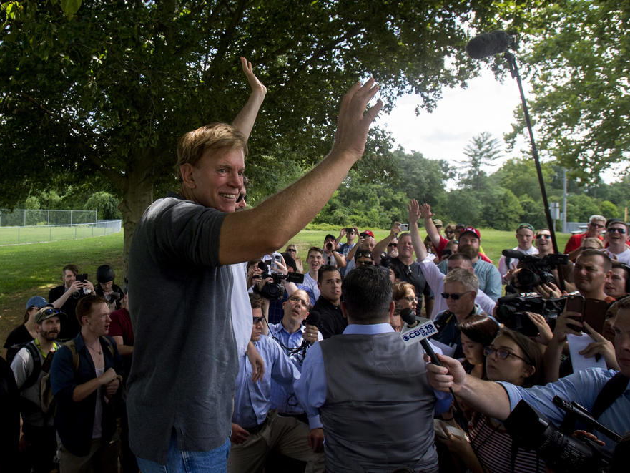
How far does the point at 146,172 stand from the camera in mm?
10812

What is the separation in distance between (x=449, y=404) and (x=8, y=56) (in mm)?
7639

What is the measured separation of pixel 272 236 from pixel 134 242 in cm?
56

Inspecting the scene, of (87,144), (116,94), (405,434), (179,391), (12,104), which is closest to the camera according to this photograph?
(179,391)

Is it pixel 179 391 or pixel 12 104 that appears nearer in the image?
pixel 179 391

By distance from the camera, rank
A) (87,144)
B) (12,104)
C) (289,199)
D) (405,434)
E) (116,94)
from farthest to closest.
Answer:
(87,144), (12,104), (116,94), (405,434), (289,199)

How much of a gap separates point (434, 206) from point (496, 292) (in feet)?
172

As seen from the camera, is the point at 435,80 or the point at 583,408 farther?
the point at 435,80

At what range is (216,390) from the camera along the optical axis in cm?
141

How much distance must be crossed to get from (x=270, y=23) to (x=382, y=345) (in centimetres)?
870

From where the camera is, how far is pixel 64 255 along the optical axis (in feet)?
66.6

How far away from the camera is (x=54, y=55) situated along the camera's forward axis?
6093 millimetres

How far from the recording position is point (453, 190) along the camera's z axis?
61.7 m

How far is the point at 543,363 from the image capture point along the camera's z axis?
276 centimetres

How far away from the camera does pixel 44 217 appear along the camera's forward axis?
31.8 m

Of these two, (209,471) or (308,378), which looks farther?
(308,378)

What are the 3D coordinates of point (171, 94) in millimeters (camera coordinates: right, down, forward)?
(-2395, -2370, 7181)

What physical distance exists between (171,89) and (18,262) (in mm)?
14659

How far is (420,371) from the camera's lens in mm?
2282

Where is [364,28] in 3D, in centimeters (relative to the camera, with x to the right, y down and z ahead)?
(111, -469, 974)

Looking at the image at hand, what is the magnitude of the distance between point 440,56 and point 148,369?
1087 centimetres

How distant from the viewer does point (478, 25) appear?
9935mm

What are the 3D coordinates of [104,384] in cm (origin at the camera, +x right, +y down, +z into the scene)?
(-177, 124, 361)
